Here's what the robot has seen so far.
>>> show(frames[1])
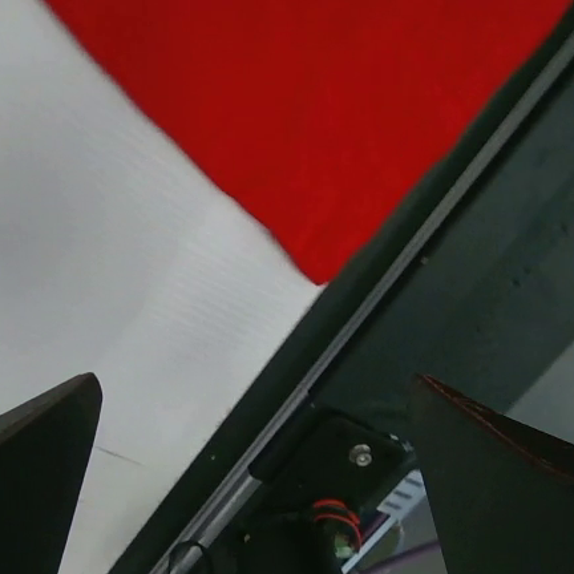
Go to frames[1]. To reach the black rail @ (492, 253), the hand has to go right.
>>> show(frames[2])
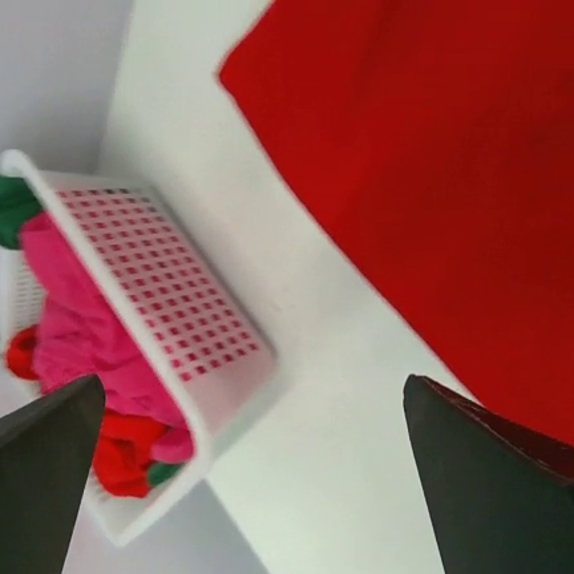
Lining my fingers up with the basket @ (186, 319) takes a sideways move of 4.6 cm to the left.
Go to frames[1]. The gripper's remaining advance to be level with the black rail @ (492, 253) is 13.0 cm.
